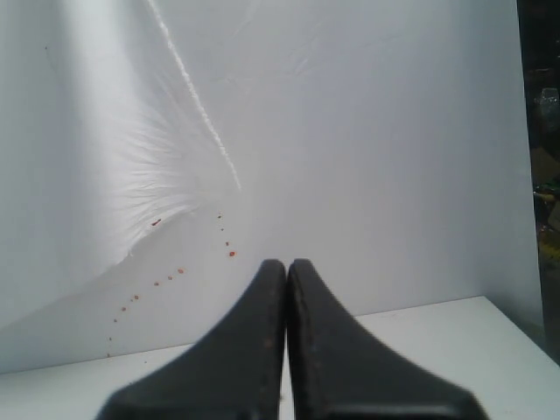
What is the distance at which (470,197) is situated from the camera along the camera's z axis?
65.8 centimetres

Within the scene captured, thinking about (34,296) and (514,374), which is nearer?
(514,374)

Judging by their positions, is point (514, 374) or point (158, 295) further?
point (158, 295)

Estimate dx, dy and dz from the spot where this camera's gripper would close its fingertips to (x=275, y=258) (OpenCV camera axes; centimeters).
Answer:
(-0.8, 7.2, 56.3)

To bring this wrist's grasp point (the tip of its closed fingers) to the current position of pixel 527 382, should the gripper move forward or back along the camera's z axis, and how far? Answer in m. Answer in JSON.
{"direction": "forward", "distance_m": 0.370}

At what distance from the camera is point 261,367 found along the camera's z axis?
65 mm

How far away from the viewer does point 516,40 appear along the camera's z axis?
60.6 centimetres

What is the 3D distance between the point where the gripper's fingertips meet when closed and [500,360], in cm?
52.9

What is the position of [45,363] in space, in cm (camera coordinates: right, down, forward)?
(-39.0, 28.6, 72.5)

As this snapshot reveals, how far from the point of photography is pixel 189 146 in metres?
0.630

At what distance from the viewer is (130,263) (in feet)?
2.248

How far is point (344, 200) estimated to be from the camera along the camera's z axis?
0.660 metres

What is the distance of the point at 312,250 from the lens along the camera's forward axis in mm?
678

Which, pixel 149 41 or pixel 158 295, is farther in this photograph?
pixel 158 295

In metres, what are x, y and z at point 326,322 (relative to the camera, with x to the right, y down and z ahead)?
(0.009, 0.025, 0.082)

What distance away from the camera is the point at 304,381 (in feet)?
0.228

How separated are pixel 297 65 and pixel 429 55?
18.6 centimetres

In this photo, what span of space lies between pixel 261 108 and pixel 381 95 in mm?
175

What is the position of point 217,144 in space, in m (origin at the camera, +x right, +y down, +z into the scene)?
(-0.091, -0.069, 0.635)

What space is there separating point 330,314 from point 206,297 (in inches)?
25.31

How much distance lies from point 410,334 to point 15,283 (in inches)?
22.92

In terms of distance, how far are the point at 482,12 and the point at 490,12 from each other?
0.035 feet

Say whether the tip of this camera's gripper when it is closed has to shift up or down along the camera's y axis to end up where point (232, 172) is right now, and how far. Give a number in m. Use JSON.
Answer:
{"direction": "up", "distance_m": 0.062}

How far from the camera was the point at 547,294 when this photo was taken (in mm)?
693

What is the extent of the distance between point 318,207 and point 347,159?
0.281 feet
